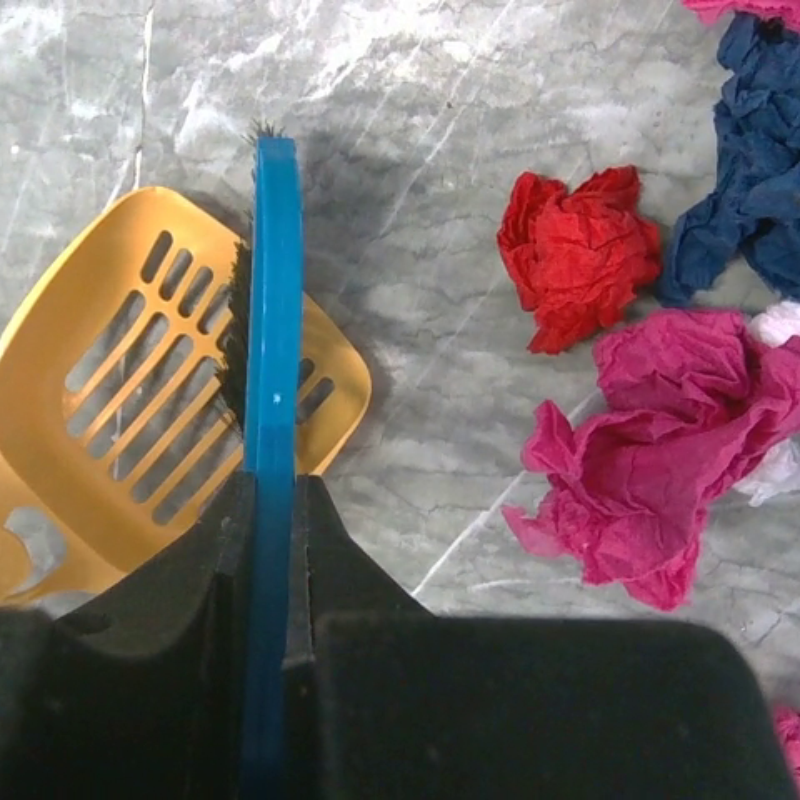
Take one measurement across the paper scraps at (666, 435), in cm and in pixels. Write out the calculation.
Physical span ≈ 6.4 cm
Opposite edges: (571, 556), (749, 332)
Apparent span = sqrt((749 - 571)^2 + (556 - 332)^2) = 286 px
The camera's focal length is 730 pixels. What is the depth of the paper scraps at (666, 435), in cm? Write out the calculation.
Distance = focal length * physical span / apparent span = 730 * 6.4 / 286 = 16.3 cm
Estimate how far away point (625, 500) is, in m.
0.162
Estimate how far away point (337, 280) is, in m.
0.216
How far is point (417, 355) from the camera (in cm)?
21.2
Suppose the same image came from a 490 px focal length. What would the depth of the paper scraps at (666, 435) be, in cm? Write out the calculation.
Distance = focal length * physical span / apparent span = 490 * 6.4 / 286 = 11.0 cm
